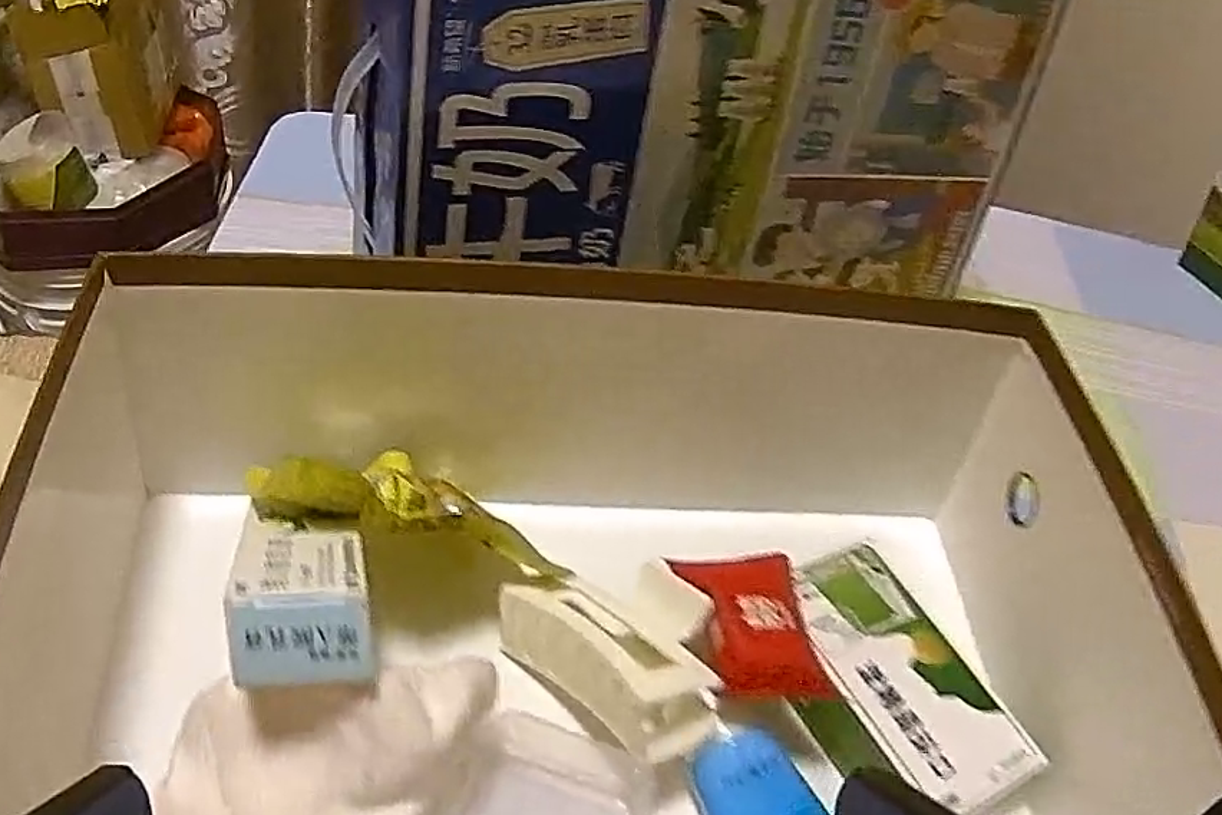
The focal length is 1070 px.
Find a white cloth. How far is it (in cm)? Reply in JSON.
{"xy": [301, 795], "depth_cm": 30.2}
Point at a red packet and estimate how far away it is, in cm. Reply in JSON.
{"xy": [763, 652], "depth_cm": 33.1}
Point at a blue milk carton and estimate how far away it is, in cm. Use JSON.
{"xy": [636, 63], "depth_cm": 35.3}
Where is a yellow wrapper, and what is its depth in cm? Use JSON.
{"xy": [389, 497], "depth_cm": 35.1}
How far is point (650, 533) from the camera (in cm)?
42.4
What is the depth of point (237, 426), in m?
0.388
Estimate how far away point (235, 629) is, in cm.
27.5
